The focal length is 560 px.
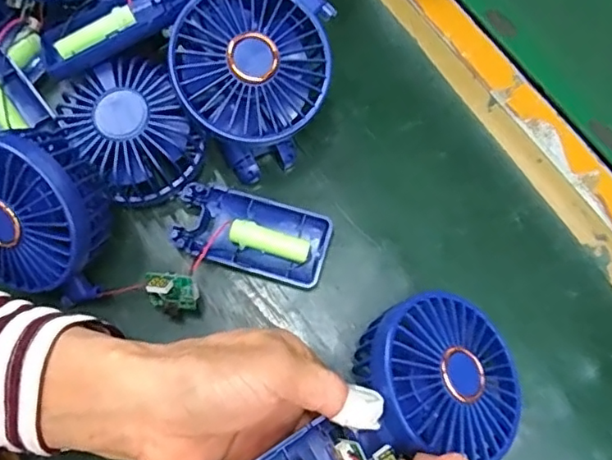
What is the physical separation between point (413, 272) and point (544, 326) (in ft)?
0.273

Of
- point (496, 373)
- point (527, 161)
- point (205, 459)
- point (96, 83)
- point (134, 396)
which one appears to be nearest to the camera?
point (134, 396)

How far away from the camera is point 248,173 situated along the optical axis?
35.2cm

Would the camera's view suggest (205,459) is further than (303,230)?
No

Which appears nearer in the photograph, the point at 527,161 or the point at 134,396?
the point at 134,396

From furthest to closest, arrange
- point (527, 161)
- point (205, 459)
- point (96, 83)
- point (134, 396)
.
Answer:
point (527, 161) → point (96, 83) → point (205, 459) → point (134, 396)

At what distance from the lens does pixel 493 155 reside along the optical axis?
1.205 feet

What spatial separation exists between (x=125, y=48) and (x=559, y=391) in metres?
0.322

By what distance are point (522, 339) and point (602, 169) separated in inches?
4.83

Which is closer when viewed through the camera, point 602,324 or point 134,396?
point 134,396

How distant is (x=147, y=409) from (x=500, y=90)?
29.4 cm

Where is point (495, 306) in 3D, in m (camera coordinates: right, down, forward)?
(0.115, 0.047, 0.342)

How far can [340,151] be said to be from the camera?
14.43 inches

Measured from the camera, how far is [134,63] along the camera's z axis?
332 mm

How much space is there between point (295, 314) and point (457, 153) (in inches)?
5.84

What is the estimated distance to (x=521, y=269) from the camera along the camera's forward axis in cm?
34.7

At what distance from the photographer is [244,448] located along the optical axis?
267 millimetres

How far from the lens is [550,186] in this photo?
0.358 m

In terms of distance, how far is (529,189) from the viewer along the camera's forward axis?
36.1 cm

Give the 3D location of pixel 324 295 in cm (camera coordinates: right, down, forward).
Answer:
(1.1, 4.0, 34.4)

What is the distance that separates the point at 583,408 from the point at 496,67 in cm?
22.1

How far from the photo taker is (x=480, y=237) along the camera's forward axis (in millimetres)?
353

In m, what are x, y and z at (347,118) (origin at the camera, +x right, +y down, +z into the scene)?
(0.027, -0.073, 0.369)
